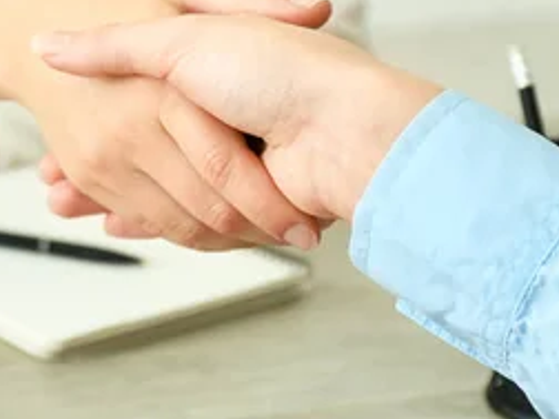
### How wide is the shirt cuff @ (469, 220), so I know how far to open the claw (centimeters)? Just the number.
8.9

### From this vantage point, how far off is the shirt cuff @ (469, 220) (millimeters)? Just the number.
887

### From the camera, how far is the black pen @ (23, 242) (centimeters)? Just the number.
122.8

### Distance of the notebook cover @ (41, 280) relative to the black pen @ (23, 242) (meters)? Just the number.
0.047

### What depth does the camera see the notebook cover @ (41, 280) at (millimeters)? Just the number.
1185

